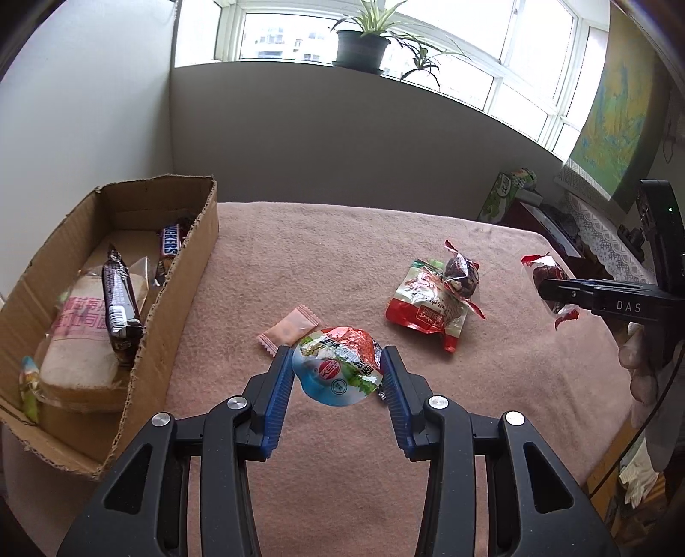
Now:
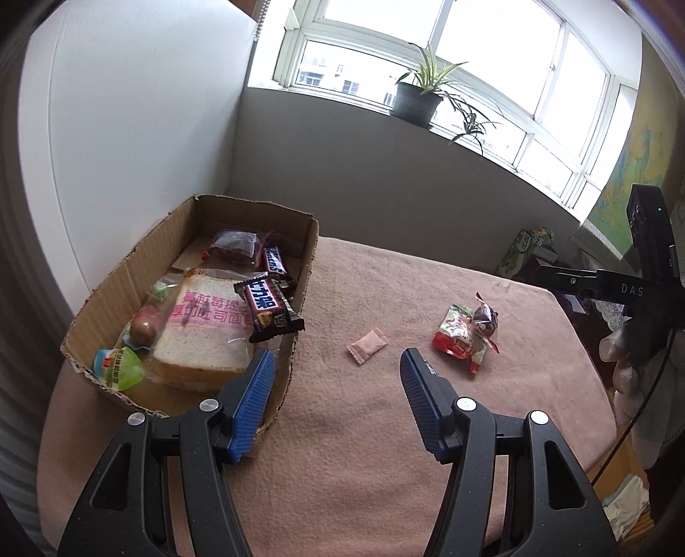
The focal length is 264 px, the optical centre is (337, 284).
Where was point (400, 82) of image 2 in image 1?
[341, 31]
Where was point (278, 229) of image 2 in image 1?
[181, 204]
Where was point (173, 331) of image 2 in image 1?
[55, 347]
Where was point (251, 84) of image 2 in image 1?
[180, 64]
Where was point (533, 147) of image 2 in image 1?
[502, 90]
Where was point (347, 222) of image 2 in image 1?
[303, 186]
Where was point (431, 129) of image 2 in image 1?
[382, 74]
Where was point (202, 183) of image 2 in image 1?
[134, 171]
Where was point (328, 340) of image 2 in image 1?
[234, 331]
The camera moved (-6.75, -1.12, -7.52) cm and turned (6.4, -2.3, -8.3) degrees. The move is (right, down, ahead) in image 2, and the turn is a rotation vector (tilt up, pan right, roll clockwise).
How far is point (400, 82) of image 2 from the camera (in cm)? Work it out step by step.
In image 1: (341, 31)
Lens distortion: too large to triangulate
Depth ≈ 59.0 cm
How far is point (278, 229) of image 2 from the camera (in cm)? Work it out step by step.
In image 1: (181, 204)
Lens distortion: too large to triangulate
Depth ≈ 32.4 cm
